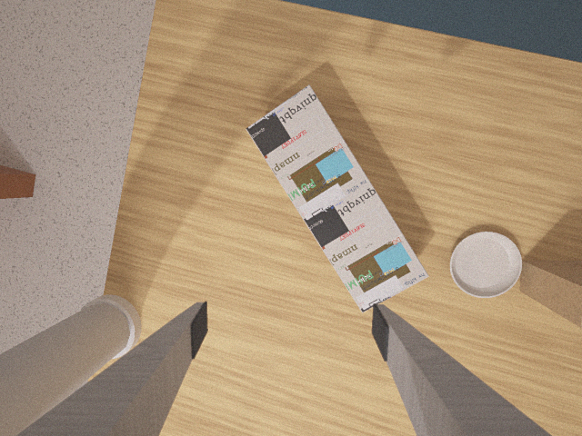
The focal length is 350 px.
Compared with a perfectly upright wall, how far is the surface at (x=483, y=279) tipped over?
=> About 90°
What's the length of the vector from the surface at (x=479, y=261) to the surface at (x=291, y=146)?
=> About 27 centimetres
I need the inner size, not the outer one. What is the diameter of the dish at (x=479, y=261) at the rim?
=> About 8 centimetres
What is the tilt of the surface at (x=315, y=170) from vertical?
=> About 90°
